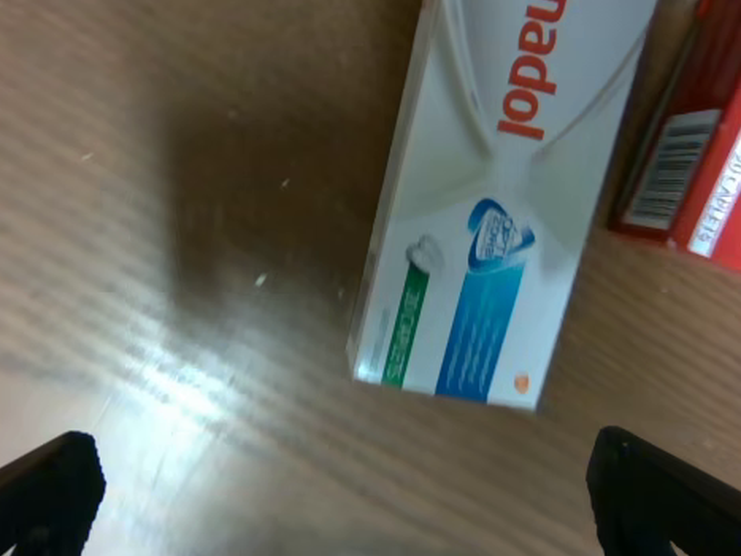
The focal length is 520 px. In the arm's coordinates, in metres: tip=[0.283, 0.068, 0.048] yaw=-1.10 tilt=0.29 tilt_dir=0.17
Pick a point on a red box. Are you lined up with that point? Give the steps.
Red box: pixel (729, 196)
Where the gripper would land: (311, 350)
Gap right in the picture ≈ 0.100 m
Gap up in the picture ≈ 0.048 m
Picture right, in the arm's axes = (cos(yaw), sin(yaw)) = (cos(-1.10), sin(-1.10)) = (0.454, -0.891)
Picture up, in the arm's axes = (-sin(yaw), cos(yaw)) = (0.891, 0.454)
Move = gap right × picture right + gap up × picture up = 0.100 × (0.454, -0.891) + 0.048 × (0.891, 0.454) = (0.088, -0.067) m
New position = tip + move = (0.283, 0.068) + (0.088, -0.067) = (0.371, 0.001) m
Length of the move = √(0.088² + (-0.067)²) = 0.111 m
Lined up (within 0.02 m)? 0.111 ≥ 0.02, so no
